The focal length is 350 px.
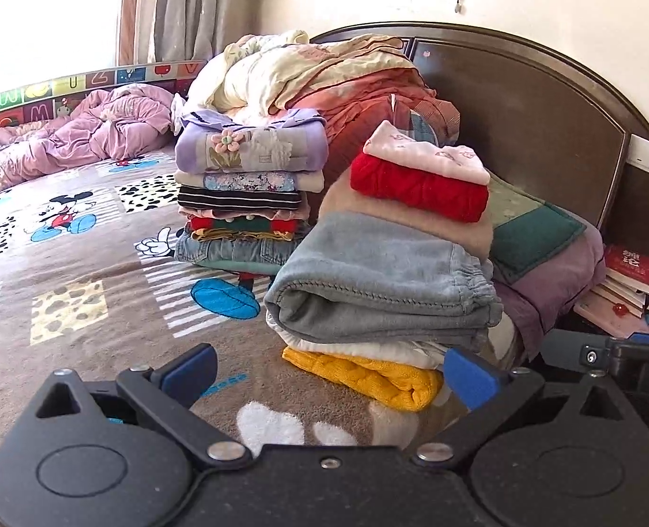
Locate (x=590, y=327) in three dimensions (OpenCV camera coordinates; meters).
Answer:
(0.499, 0.121, 0.517)

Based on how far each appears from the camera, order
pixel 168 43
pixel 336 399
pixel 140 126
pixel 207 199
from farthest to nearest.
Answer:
pixel 168 43, pixel 140 126, pixel 207 199, pixel 336 399

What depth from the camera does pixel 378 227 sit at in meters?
0.43

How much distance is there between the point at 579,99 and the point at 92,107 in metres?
1.86

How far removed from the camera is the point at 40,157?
102.7cm

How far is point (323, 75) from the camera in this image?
0.74 metres

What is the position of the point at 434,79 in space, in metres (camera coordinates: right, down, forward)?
(0.331, -0.561, 0.930)

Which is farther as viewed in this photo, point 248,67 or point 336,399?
point 248,67

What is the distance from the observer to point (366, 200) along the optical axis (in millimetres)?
467

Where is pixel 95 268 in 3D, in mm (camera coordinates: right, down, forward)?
(-415, 9, 542)

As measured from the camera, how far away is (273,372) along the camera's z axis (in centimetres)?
39.2

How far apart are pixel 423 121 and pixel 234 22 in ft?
4.93

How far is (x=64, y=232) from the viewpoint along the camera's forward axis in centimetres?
65.9

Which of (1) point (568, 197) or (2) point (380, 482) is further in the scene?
(1) point (568, 197)

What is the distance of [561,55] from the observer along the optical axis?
2.145 ft

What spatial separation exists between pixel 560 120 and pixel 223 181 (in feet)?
2.62

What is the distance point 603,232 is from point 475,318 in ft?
2.11

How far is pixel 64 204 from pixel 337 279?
0.91 m

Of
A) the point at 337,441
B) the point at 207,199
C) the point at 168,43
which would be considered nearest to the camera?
the point at 337,441

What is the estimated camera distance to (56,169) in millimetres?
1081

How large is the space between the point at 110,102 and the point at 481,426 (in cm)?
175.3

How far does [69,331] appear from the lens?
402 millimetres

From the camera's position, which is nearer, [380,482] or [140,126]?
[380,482]
